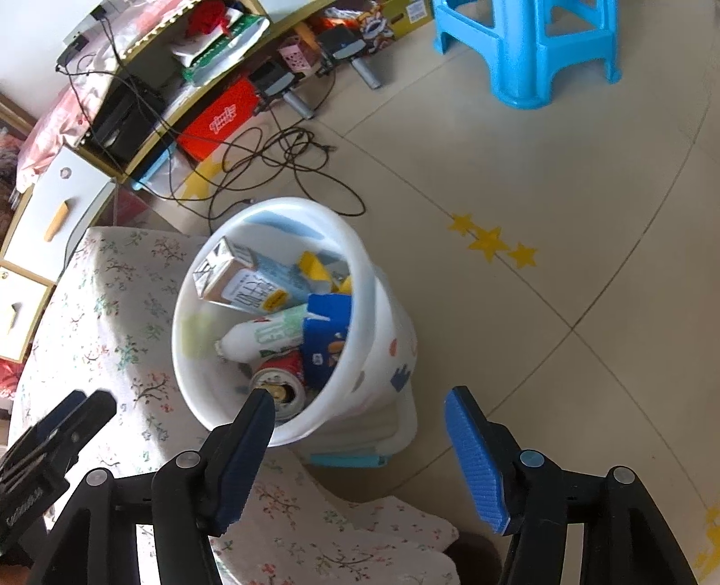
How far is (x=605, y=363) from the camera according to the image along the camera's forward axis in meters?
0.340

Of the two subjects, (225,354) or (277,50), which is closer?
(225,354)

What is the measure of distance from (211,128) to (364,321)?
2.697ft

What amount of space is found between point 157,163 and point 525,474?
0.919 m

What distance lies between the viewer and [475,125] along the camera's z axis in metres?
0.513

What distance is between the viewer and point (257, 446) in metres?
0.085

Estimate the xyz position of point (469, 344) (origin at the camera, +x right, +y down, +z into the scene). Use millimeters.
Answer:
(163, 63, 425)

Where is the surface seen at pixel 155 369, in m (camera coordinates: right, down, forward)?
(-0.202, 0.069, 0.257)

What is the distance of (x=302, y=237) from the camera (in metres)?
0.280

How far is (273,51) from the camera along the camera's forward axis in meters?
0.627

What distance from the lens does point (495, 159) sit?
1.582 feet

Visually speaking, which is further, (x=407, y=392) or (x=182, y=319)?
(x=407, y=392)

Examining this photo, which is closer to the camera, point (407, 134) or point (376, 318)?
point (376, 318)

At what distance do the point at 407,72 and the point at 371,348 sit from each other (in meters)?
0.747

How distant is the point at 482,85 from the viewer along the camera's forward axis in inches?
21.04

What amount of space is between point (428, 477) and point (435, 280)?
30.5 centimetres

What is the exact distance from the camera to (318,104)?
675 millimetres
